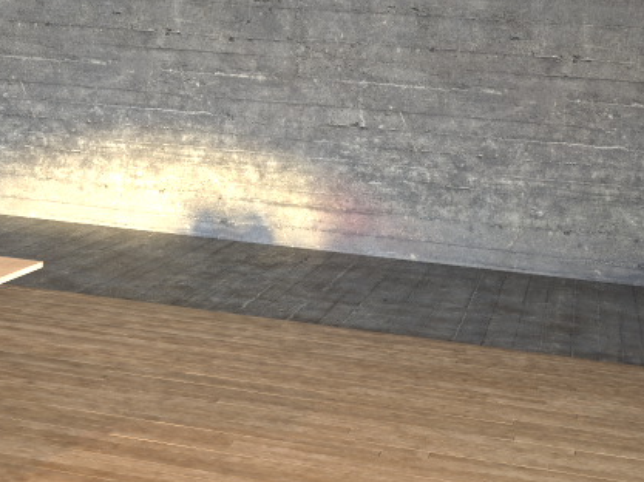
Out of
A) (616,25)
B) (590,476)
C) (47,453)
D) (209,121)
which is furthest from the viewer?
(209,121)

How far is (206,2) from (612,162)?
316 cm

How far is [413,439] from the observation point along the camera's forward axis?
538 cm

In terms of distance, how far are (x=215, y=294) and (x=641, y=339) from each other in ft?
8.00

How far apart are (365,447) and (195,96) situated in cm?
553

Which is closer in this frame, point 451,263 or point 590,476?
point 590,476

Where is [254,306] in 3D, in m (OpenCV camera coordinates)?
(-0.40, 0.38, 7.99)

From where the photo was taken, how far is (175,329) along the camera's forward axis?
269 inches

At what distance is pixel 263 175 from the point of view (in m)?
10.3

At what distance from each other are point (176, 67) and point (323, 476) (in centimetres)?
597

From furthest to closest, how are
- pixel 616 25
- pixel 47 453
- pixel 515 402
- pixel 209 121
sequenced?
pixel 209 121 > pixel 616 25 > pixel 515 402 > pixel 47 453

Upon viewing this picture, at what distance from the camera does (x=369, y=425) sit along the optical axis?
550 centimetres

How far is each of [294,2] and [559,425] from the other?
5.10m

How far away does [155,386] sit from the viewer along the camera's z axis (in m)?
5.75

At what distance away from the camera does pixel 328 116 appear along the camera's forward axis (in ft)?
33.3

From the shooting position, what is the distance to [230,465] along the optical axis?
190 inches

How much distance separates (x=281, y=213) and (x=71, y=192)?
1.69 meters

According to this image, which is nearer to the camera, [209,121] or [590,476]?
[590,476]

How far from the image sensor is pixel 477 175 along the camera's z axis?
1000 cm

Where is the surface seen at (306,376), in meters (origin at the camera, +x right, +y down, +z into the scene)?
(-0.08, 0.59, 6.17)

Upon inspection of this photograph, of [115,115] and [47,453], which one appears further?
[115,115]

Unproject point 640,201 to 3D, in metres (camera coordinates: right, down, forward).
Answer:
(2.19, -0.29, 9.82)
